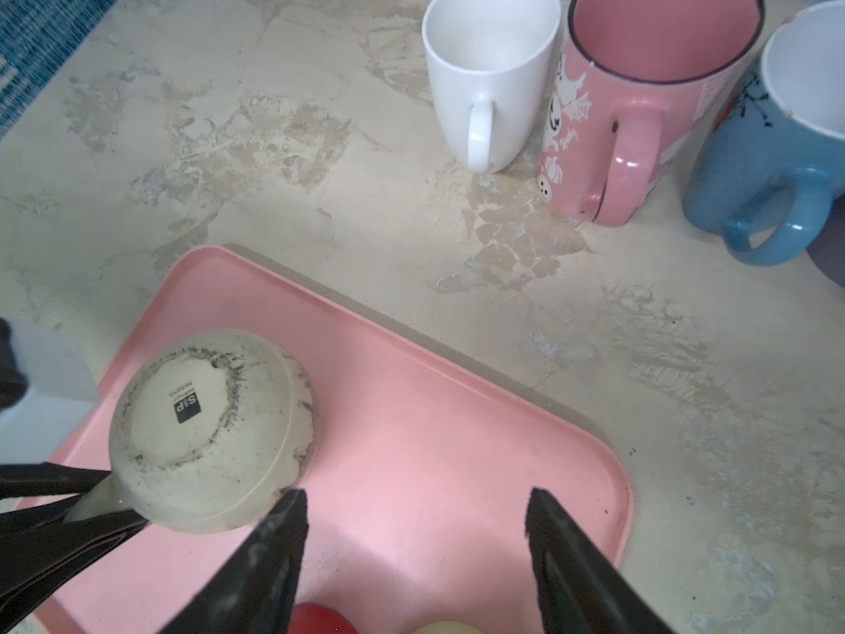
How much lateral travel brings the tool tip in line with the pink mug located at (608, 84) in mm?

94 mm to the right.

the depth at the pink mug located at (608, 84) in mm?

It's roughly 171 mm from the lens.

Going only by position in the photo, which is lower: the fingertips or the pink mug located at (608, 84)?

The fingertips are lower in the photo.

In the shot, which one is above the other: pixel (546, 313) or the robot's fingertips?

Pixel (546, 313) appears above the robot's fingertips in the shot.

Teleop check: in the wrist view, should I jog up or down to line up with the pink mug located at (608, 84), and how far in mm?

102 mm up in the wrist view.

